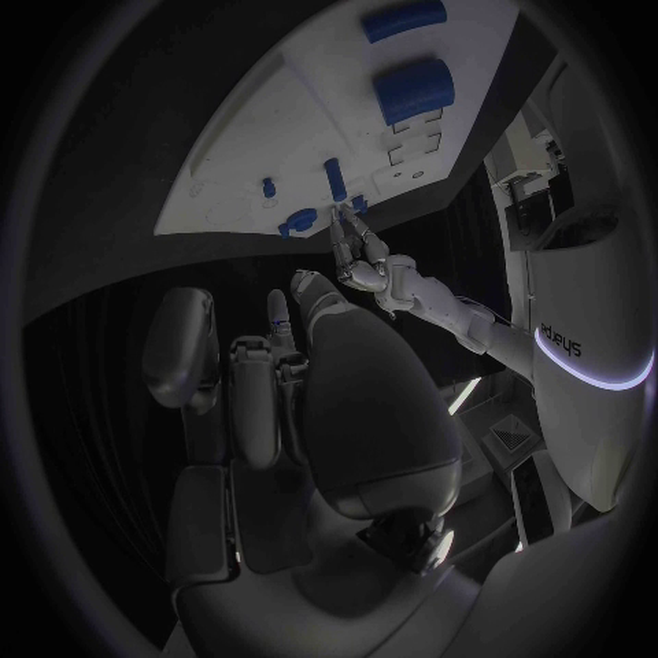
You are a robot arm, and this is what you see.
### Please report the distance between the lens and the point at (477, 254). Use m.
1.086 m

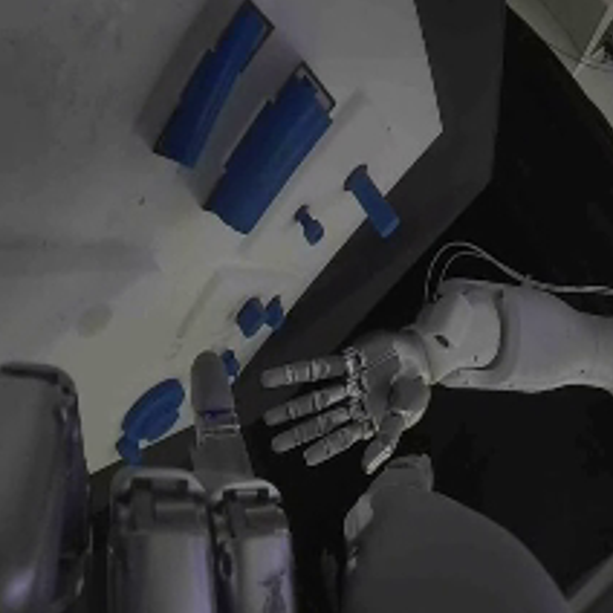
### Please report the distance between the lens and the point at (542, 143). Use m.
1.226 m

